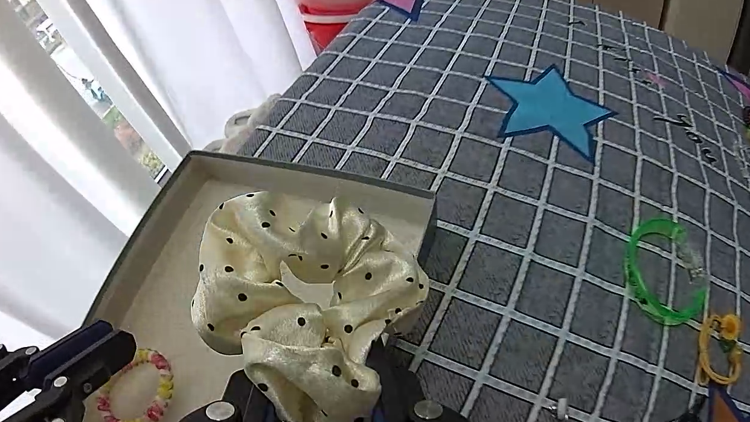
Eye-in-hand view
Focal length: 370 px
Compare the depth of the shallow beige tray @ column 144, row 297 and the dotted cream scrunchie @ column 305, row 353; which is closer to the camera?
dotted cream scrunchie
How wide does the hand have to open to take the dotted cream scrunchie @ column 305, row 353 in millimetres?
57
